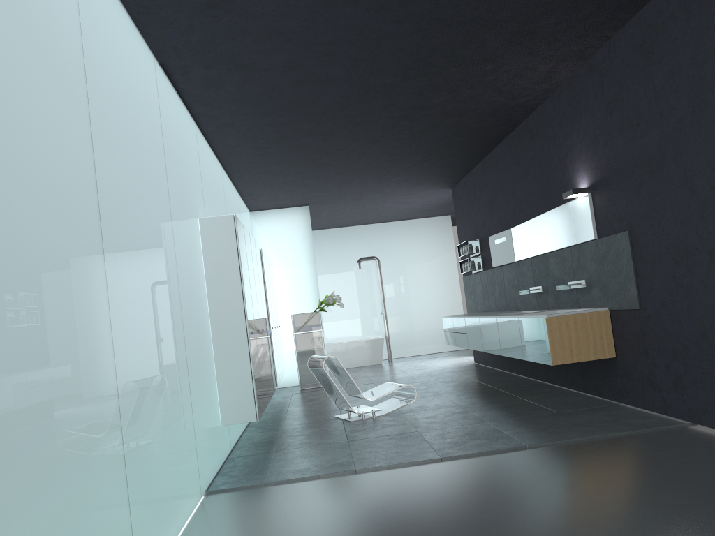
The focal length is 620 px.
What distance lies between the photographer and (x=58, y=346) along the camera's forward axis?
267 cm

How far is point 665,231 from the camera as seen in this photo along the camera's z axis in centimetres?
566

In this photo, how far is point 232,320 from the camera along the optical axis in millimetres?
6582

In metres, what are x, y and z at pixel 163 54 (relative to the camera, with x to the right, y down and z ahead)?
(-1.68, -1.96, 5.36)

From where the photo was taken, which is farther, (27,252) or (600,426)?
(600,426)

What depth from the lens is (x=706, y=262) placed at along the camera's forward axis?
5140mm

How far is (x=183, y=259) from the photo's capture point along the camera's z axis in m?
5.56

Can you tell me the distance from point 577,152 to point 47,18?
5.90 metres

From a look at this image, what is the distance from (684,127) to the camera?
17.1ft

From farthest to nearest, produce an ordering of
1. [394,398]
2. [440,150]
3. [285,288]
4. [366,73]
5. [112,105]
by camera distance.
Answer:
[285,288], [440,150], [394,398], [366,73], [112,105]

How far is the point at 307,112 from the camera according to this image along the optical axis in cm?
732

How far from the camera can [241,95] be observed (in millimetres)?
6538

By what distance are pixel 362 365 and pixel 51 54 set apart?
13.3 metres

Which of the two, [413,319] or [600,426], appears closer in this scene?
[600,426]

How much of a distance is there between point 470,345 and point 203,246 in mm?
5387

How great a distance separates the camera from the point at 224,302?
259 inches

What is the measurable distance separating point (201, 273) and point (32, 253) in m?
3.89

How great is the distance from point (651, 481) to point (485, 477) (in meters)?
1.18

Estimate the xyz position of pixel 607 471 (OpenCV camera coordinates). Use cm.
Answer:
(184, 140, 456)

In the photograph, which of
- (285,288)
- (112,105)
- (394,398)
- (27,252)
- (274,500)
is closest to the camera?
(27,252)

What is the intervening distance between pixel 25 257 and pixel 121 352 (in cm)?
117

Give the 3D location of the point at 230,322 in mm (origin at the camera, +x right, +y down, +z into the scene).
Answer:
(-1347, 432, 6580)

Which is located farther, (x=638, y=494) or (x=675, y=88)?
(x=675, y=88)
